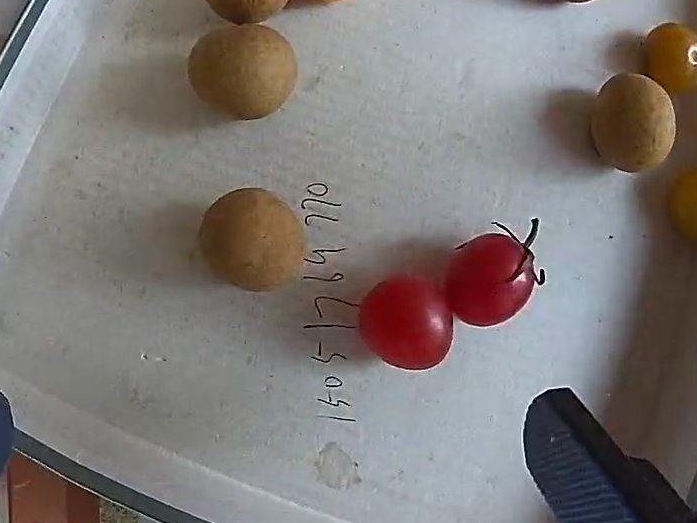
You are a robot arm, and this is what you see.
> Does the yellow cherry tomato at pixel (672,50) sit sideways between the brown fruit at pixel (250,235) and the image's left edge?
No.
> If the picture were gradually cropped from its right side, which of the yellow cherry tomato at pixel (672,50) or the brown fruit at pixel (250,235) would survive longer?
The brown fruit.
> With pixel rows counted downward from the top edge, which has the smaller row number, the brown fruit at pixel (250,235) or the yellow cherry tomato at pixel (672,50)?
The yellow cherry tomato.
